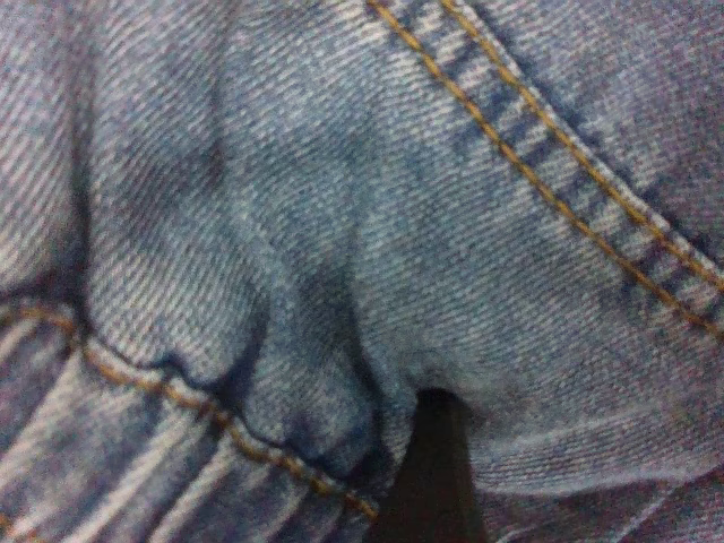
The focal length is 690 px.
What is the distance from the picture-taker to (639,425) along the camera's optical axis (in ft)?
0.41

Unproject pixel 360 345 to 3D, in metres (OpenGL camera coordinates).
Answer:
(-0.002, -0.012, -0.123)

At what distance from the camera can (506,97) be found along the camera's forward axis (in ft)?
0.38

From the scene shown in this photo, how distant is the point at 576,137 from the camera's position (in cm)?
11.4

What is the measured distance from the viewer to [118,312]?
0.11m

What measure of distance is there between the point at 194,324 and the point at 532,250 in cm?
5.8

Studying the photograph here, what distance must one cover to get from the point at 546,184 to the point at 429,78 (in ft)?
0.09

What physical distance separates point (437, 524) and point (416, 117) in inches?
2.52

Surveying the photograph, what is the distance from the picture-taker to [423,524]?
0.279ft

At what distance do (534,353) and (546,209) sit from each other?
2.4 centimetres

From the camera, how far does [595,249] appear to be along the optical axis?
0.12 metres

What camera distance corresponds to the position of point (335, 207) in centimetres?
11.8

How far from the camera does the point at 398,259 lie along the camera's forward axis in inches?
4.62

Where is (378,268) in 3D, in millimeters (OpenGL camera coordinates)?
(1, 2, -118)

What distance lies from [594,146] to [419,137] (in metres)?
0.03

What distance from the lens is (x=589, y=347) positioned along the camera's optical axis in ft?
0.39

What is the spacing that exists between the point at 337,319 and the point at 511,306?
0.03 metres

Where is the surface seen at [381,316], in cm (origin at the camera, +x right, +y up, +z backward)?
(0.2, -0.6, -12.0)
